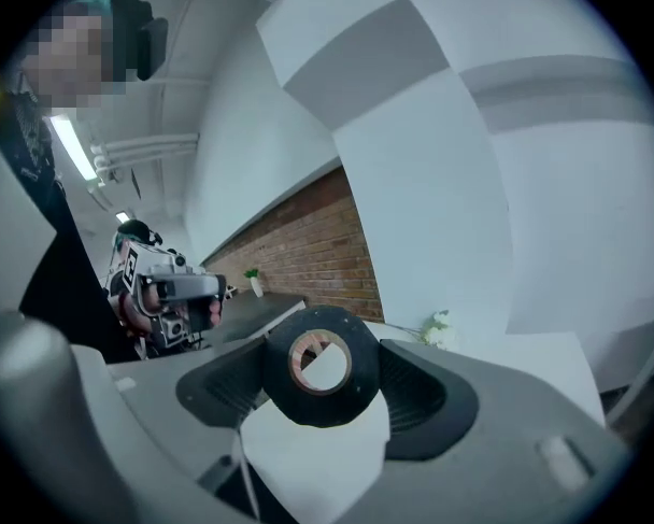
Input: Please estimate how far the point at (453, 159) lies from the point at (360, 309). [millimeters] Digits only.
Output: 780
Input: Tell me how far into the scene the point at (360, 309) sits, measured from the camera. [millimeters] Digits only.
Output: 872
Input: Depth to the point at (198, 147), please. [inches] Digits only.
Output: 50.6
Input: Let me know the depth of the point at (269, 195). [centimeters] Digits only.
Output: 79.6
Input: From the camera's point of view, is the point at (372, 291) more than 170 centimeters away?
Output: nope
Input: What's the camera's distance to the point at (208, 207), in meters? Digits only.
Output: 1.532
